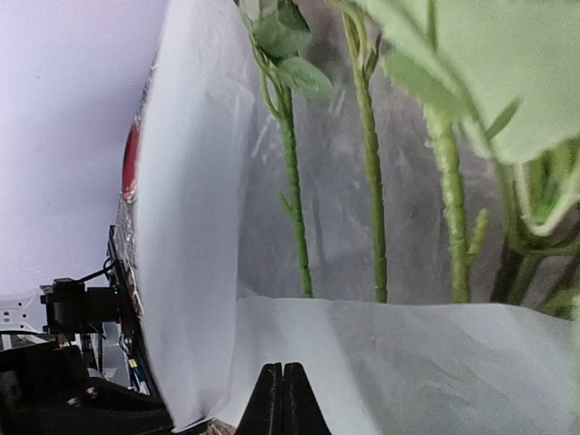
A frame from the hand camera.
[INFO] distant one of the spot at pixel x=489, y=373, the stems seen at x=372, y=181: the stems seen at x=372, y=181
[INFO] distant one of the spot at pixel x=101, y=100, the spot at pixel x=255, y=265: the spot at pixel x=101, y=100
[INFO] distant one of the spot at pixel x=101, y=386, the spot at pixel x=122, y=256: the spot at pixel x=122, y=256
